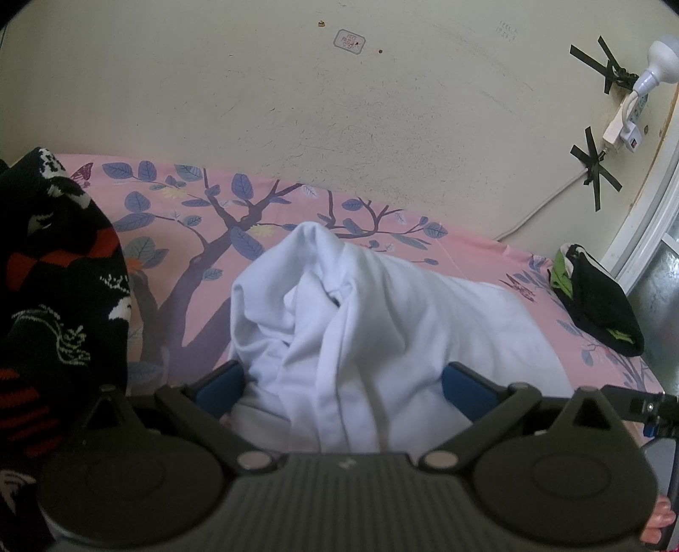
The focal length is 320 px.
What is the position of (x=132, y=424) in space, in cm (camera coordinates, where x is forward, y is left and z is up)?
(6.2, 5.5, -3.5)

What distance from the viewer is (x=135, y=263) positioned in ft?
0.66

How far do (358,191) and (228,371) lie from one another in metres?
0.37

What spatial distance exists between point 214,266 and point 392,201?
30.6cm

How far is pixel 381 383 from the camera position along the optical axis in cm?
12.6

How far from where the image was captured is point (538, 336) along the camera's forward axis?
7.76 inches

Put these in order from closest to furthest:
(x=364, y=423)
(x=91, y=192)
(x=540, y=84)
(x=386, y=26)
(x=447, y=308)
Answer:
(x=364, y=423) < (x=447, y=308) < (x=91, y=192) < (x=386, y=26) < (x=540, y=84)

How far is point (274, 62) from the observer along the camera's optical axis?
30.0cm

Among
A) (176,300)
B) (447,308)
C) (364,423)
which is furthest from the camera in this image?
(176,300)

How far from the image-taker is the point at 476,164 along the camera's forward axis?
0.44 meters

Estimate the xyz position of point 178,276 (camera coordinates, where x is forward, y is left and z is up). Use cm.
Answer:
(20.9, 12.3, 1.0)

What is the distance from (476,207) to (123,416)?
53.8cm

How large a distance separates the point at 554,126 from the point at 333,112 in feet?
1.26

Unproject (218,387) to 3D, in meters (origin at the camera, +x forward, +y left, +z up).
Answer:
(0.109, 0.048, -0.037)

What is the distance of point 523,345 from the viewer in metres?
0.19

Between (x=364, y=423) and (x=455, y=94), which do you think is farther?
(x=455, y=94)

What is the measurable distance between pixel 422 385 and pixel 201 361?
0.12m

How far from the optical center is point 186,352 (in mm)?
162

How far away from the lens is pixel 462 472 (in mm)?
56

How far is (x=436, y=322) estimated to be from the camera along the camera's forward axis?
0.15 metres

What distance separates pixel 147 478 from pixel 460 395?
115 mm

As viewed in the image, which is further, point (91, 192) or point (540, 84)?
point (540, 84)

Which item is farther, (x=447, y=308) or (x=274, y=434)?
(x=447, y=308)
